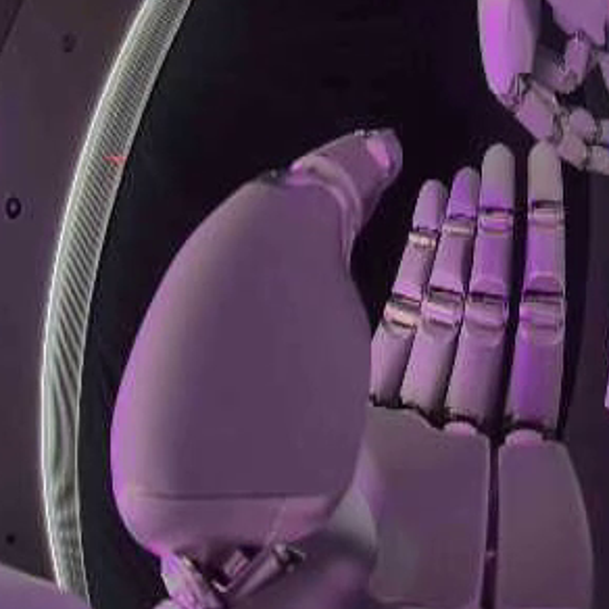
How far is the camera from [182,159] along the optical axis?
90.4 cm

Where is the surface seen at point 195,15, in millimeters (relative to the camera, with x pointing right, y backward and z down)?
(-586, -1030, -1089)

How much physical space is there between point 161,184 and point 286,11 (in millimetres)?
674

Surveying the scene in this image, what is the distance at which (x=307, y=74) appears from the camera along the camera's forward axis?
0.683 m

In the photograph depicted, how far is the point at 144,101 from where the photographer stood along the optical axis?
1132mm

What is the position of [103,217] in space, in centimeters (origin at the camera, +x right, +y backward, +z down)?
(-95.7, -112.9, -27.9)

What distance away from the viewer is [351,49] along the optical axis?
623 mm

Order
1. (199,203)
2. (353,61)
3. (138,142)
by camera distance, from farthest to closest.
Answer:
(138,142) > (199,203) > (353,61)

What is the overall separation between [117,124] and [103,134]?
8.2 cm

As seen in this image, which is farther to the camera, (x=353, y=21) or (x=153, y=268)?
(x=153, y=268)

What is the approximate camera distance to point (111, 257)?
109.4 cm

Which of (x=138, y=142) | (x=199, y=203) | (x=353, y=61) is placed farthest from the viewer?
(x=138, y=142)

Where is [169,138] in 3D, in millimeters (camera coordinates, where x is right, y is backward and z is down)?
(-540, -960, -490)

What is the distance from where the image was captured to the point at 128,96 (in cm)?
108.6

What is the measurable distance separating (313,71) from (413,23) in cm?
29.9

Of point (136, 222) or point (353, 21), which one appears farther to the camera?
point (136, 222)

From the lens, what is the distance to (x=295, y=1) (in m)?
0.732

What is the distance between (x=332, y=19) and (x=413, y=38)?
27.2 cm

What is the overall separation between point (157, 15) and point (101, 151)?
0.654 meters

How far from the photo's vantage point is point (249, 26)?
0.824 metres

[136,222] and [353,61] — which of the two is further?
[136,222]

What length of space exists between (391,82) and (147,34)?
4.380 feet

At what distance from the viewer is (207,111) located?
87.0 cm
